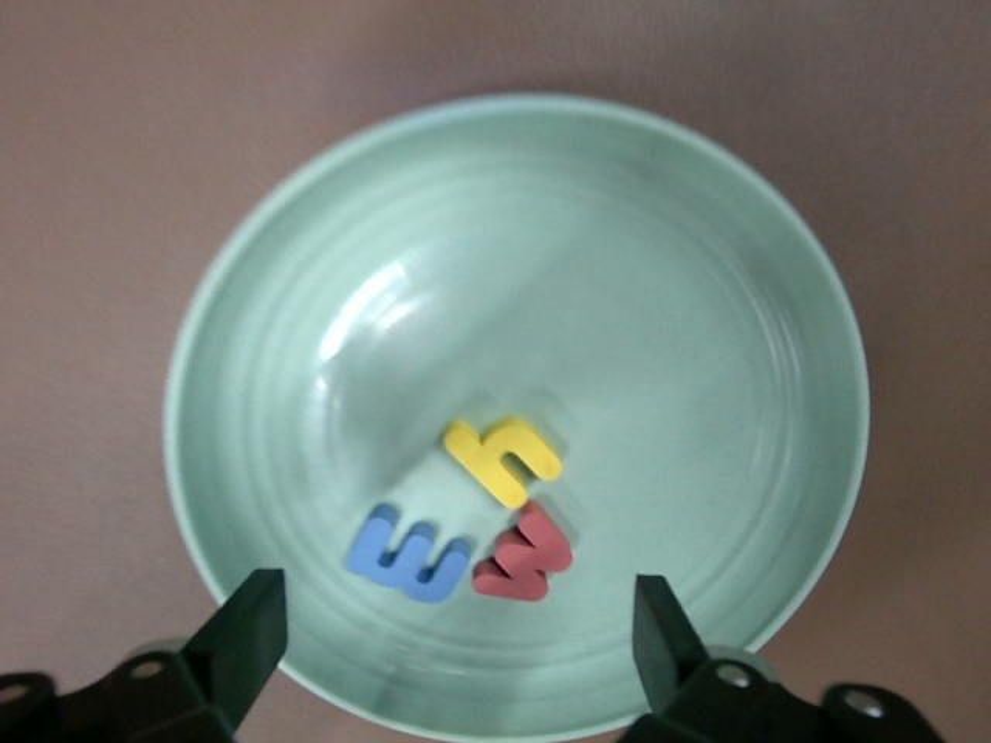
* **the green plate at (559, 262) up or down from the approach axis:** Up.
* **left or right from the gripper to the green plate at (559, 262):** Right.
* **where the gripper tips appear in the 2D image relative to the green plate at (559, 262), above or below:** Below.
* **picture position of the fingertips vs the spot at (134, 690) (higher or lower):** Higher.
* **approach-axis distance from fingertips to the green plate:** 2 centimetres.
